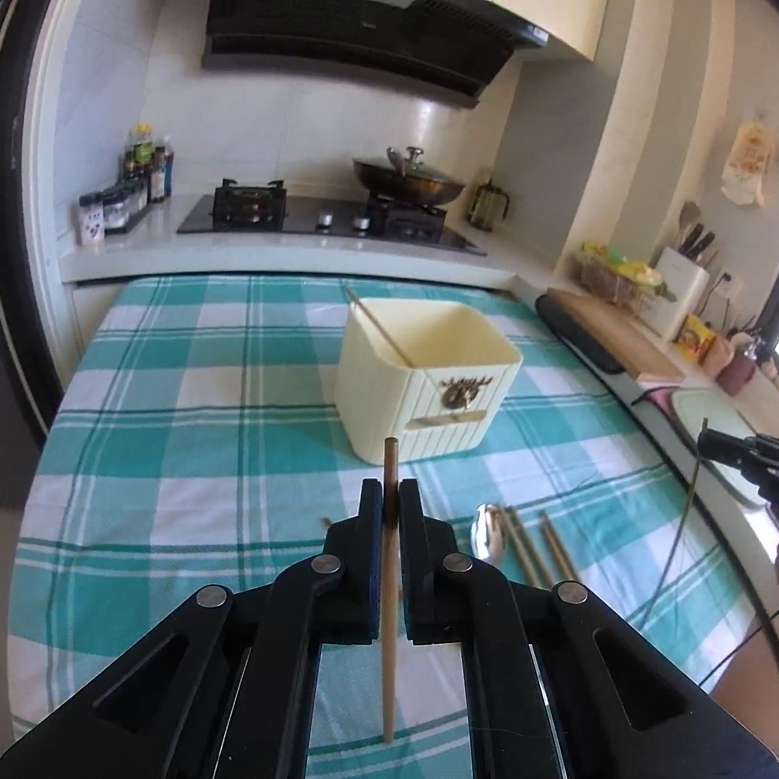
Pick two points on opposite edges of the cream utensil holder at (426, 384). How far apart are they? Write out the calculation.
Real size ≈ 18.0 cm
Opposite edges: (426, 458), (431, 299)
Size in the image = √((431 - 426)² + (458 - 299)²) = 159 px
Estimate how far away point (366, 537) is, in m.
0.085
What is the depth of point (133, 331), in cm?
45.3
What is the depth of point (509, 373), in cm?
35.1
